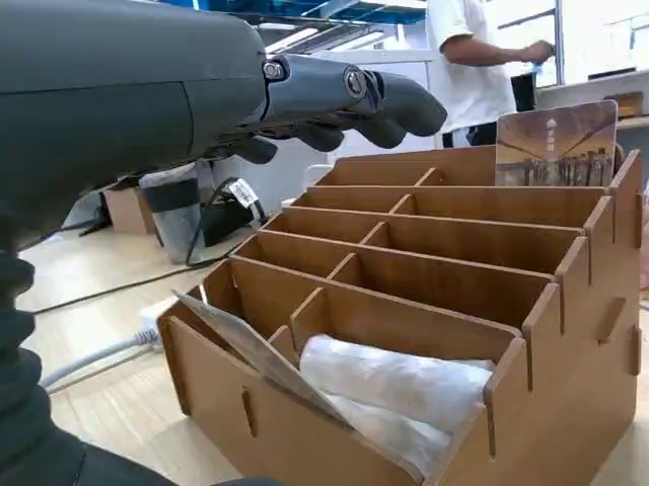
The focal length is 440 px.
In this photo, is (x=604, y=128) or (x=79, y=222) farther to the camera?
(x=79, y=222)

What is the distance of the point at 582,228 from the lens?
0.482 ft

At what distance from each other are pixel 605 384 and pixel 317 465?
11.7 cm

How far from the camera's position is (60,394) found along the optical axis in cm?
32.6

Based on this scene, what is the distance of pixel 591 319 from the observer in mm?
152

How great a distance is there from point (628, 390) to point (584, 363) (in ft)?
0.189

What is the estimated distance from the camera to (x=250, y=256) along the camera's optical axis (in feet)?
0.863

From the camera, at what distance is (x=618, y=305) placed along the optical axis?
16.7 cm

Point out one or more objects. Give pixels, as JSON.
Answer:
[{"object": "white crumpled plastic wrap", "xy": [395, 385]}]

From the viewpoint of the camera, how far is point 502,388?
0.117m

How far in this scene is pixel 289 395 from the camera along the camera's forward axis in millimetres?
150

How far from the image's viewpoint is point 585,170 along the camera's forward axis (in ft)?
0.571

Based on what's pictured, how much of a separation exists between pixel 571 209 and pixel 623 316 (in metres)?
0.051

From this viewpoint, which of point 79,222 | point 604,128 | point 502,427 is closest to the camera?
point 502,427

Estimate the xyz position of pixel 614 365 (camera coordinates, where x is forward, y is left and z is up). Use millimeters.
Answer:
(171, -117, -49)

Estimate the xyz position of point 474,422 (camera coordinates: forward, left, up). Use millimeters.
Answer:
(110, -38, -46)

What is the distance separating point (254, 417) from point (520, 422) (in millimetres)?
103

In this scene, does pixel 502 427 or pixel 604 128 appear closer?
pixel 502 427
